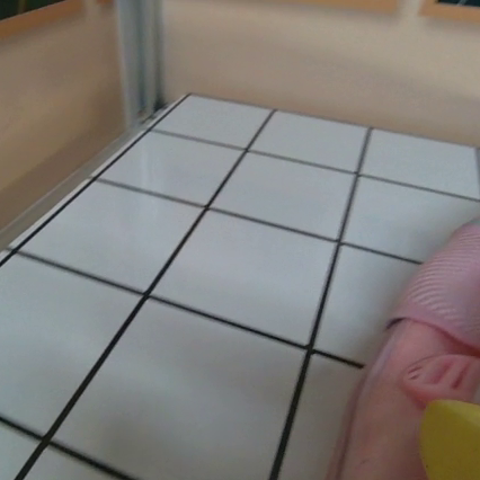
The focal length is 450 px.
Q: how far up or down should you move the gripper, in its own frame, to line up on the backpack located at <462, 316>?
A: down by 4.8 cm
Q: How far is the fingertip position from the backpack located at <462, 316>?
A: 18.0 cm
